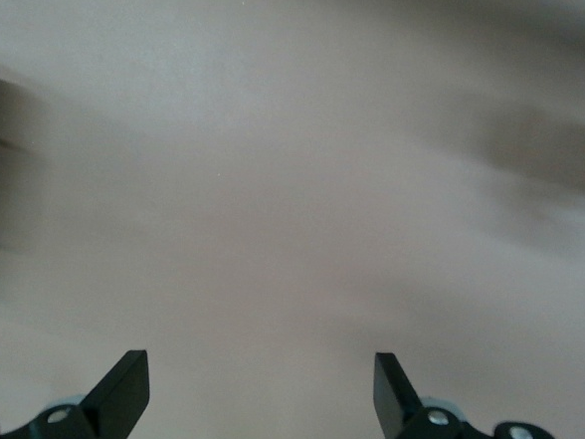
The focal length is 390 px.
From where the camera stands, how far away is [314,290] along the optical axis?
622 mm

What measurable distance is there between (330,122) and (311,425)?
50.8 centimetres

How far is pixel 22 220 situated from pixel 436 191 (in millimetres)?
670

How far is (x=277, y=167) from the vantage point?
0.595 m

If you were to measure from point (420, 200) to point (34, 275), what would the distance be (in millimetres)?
648

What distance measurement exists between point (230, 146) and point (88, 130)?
22.8 cm

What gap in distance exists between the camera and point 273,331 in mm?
637

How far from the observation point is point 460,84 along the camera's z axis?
0.563 meters

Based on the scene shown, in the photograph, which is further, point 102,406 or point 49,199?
point 49,199

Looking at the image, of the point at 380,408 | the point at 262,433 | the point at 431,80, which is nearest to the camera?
the point at 380,408

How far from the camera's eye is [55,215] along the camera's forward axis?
0.625m

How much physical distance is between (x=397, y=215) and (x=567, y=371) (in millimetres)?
383

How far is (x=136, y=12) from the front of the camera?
57.1 centimetres

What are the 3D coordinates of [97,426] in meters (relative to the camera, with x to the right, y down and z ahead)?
(-0.058, 0.062, 0.114)

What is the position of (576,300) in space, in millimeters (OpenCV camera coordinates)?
(448, 127, 602)

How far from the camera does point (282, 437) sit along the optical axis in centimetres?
66.6

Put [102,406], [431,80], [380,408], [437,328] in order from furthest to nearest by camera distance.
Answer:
[437,328] → [431,80] → [380,408] → [102,406]

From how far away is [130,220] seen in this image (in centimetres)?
62.0

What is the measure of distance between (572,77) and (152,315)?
2.435 feet

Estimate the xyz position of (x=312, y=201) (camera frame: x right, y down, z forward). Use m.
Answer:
(0.032, -0.028, 0.600)

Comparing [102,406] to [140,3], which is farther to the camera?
[140,3]

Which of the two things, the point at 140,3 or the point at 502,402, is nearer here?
the point at 140,3

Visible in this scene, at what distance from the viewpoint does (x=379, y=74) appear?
567 mm
